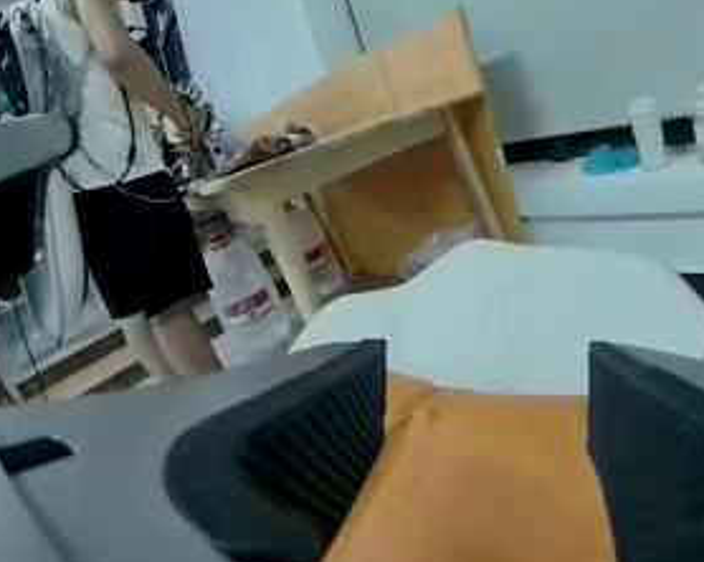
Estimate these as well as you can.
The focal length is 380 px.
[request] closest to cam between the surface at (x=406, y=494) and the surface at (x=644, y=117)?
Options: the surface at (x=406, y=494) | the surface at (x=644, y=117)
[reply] the surface at (x=406, y=494)
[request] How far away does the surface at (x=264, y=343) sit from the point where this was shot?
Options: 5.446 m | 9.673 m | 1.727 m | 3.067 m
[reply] 1.727 m
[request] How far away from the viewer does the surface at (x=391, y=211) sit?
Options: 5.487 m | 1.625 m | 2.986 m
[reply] 1.625 m
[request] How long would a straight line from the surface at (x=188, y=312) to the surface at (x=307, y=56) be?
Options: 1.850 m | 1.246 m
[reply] 1.246 m
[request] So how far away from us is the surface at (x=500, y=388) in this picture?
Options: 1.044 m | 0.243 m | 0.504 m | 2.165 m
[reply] 0.504 m
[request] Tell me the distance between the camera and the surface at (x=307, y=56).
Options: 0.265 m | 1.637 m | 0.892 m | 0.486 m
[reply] 1.637 m
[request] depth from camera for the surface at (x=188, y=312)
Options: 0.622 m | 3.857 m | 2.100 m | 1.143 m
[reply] 1.143 m
